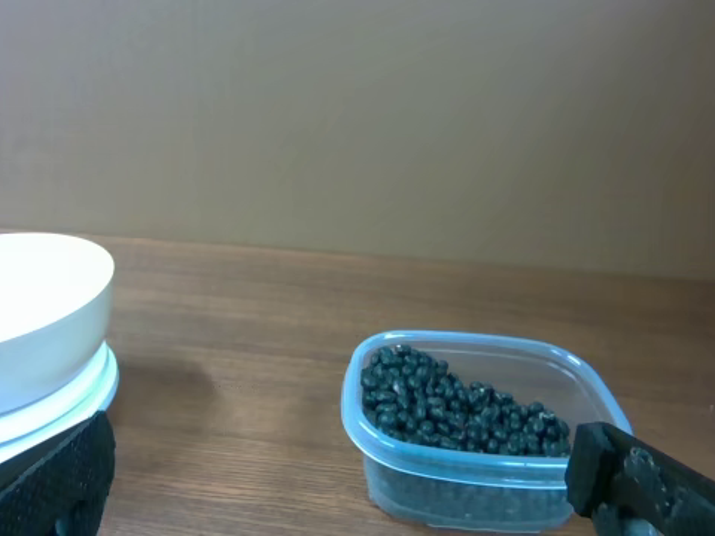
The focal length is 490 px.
The distance from the camera to the point at (160,313) is 18.8 inches.
The point at (466,481) has a depth from the camera of 9.5 inches.
Between the point at (534,471) and the point at (315,146), the nearer to the camera turns out to be the point at (534,471).
In this image, the depth of the point at (374,209) is roughly 24.2 inches.
From the lens, the point at (391,423) is about 10.6 inches away.
The picture puts the point at (97,390) at a depth of 13.2 inches.
The distance from the point at (391,423) to the point at (466,481) is 2.0 inches.
Measured point to point, the point at (160,313) and the point at (315,146) are 10.4 inches apart.
